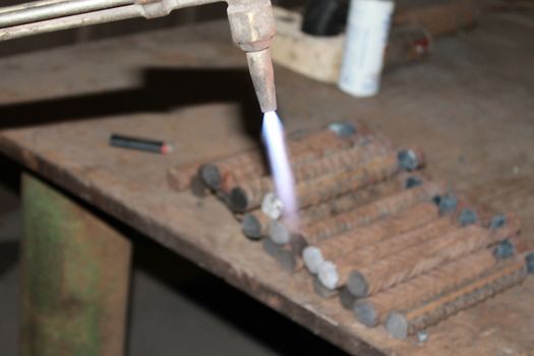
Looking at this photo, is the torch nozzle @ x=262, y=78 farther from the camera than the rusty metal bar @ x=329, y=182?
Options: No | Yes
No

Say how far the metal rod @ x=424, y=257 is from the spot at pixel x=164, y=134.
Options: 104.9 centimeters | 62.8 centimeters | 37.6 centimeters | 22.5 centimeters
37.6 centimeters

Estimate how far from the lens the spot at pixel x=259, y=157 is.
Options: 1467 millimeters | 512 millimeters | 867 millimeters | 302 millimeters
1467 millimeters

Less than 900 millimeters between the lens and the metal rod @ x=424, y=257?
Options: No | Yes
No

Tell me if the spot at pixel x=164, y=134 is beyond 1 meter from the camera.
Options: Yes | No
Yes

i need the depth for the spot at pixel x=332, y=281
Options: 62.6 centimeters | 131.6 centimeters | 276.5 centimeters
131.6 centimeters

